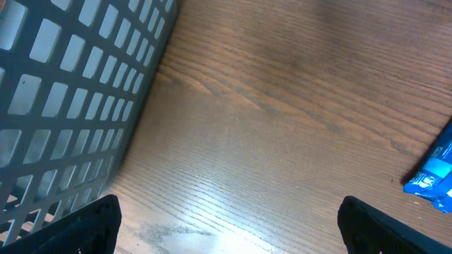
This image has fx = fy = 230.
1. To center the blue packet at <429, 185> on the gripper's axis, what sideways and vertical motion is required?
right 9.4 inches and down 4.2 inches
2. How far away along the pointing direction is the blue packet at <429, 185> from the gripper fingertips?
~5.5 inches
